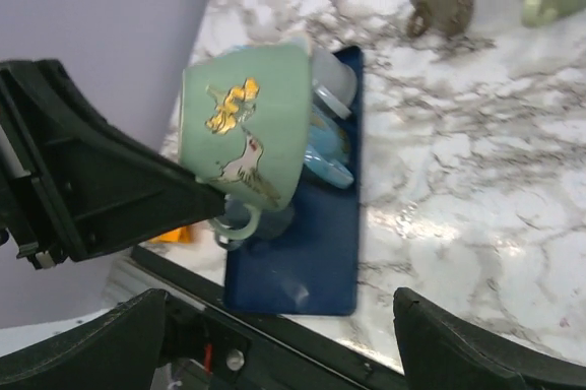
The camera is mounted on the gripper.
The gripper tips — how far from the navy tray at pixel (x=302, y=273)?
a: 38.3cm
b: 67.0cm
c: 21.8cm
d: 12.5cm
a: 38.3cm
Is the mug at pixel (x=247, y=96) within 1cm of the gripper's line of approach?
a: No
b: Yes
a: No
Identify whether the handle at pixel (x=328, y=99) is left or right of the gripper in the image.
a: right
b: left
a: right
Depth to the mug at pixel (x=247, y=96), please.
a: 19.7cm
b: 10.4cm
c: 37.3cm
a: 19.7cm
